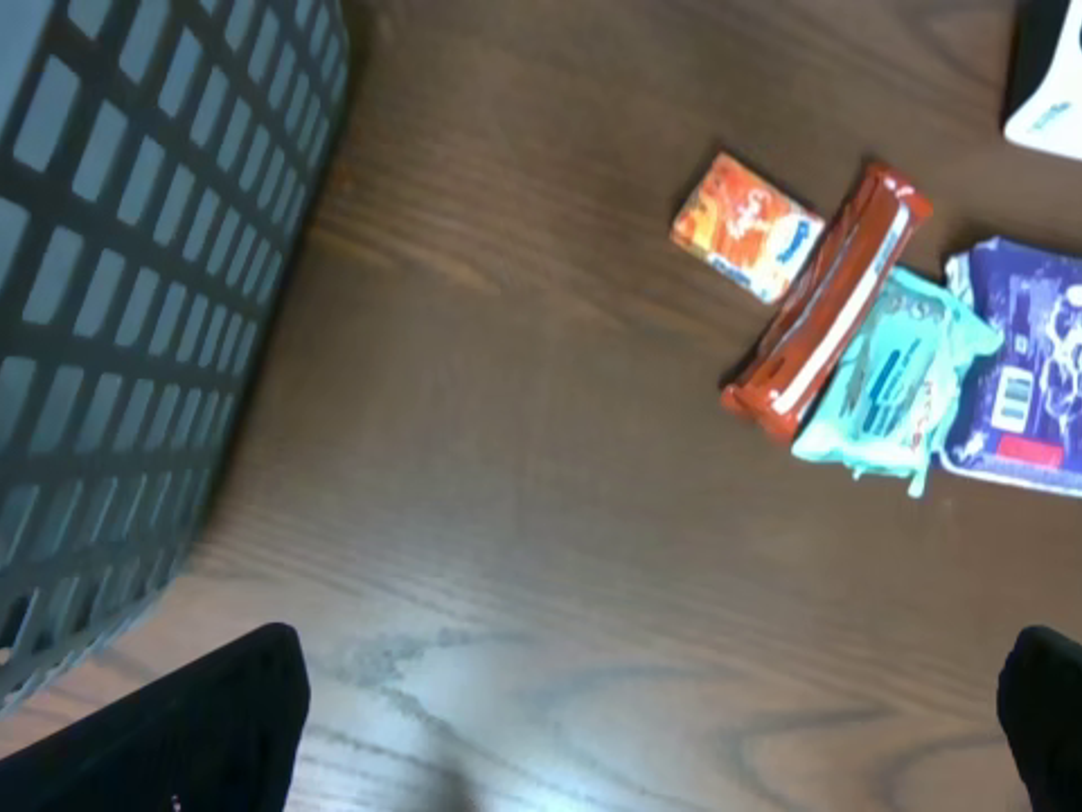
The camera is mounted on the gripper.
- Teleop here, how wide is the orange snack packet near (742, 226) so I can set the jaws? In cm, please.
- 7.4 centimetres.
- Let me check the distance from the orange snack packet near (742, 226) to the teal packet near (882, 418). In cm, please.
- 13.3 centimetres.
